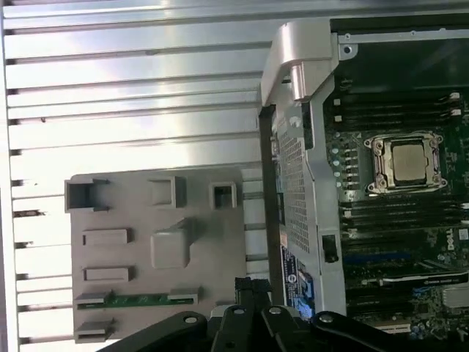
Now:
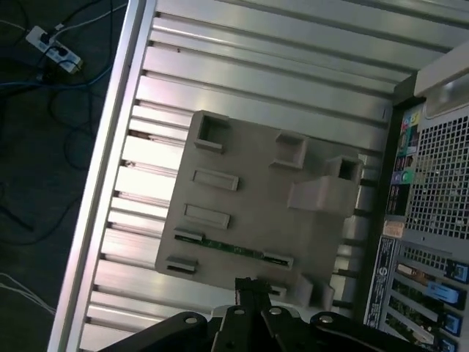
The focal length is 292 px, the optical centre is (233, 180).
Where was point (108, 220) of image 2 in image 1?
[18, 304]
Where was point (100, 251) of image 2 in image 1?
[19, 337]
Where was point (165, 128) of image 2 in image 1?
[53, 199]
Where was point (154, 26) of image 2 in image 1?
[10, 104]
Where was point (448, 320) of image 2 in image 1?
hidden
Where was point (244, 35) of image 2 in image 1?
[100, 87]
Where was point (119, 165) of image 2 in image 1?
[15, 248]
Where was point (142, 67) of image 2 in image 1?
[10, 148]
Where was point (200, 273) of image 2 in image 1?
[118, 328]
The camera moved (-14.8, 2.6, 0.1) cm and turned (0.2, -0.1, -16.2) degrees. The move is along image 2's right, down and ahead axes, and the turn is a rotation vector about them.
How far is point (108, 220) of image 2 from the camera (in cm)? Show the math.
Same point in image 1: (18, 304)
Lens distortion: small
Corrected for the turn = (18, 304) rotated by (-0.2, 0.1, 16.2) degrees = (-8, 240)
Parallax in x = -8 - 108 = -116 px
Pixels from centre = -8 - 233 = -241 px
Depth = (focal length × move right - pixels from centre × move ahead) / parallax = (292 × (-14.8) - (-241) × 0.1) / (-116) = (-4321.6 - (-24.1)) / (-116) = -4297.5 / (-116) = 37.0 cm
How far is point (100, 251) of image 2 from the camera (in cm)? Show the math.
Same point in image 1: (19, 337)
Lens distortion: small
Corrected for the turn = (19, 337) rotated by (-0.2, 0.1, 16.2) degrees = (-16, 272)
Parallax in x = -16 - 100 = -116 px
Pixels from centre = -16 - 233 = -249 px
Depth = (focal length × move right - pixels from centre × move ahead) / parallax = (292 × (-14.8) - (-249) × 0.1) / (-116) = (-4321.6 - (-24.9)) / (-116) = -4296.7 / (-116) = 37.0 cm
